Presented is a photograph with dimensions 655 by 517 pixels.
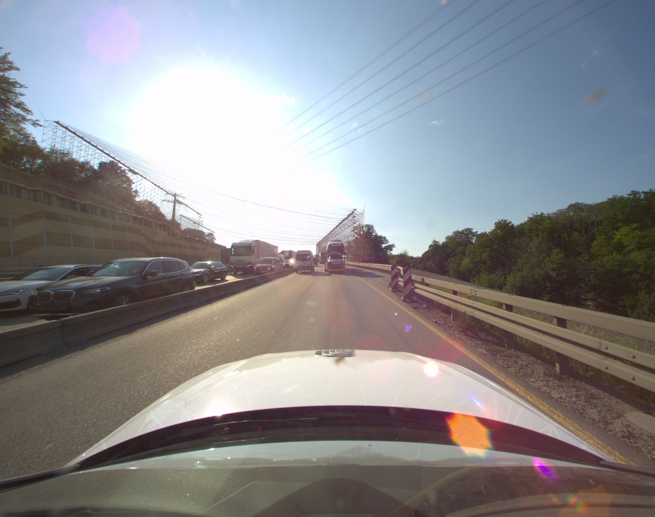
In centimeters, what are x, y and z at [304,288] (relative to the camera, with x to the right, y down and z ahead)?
(-145, 165, 1308)

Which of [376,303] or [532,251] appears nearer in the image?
[376,303]

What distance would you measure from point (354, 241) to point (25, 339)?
7151 centimetres

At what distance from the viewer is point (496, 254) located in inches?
2678

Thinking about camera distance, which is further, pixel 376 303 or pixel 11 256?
pixel 11 256

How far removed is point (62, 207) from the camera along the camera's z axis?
162 ft

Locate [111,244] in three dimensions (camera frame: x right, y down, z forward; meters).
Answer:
(-53.23, -3.05, 59.15)

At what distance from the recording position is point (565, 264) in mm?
44944

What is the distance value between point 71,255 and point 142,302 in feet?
208

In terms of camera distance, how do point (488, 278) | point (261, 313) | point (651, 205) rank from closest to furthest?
point (261, 313)
point (488, 278)
point (651, 205)

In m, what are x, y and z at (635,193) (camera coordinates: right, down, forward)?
(94.56, -19.54, 76.38)

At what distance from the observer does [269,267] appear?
23874 mm

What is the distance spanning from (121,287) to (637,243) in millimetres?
105186

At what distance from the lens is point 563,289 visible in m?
45.1

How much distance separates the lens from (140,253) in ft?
226

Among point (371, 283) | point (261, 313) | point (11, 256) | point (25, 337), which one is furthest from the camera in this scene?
point (11, 256)

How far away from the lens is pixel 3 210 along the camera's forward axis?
38.9 m

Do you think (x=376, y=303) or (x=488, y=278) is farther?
(x=488, y=278)

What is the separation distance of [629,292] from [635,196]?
67398mm

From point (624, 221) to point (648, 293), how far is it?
6199 cm

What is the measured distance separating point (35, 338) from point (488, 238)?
277 feet

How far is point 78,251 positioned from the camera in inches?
1987

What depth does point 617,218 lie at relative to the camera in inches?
2962
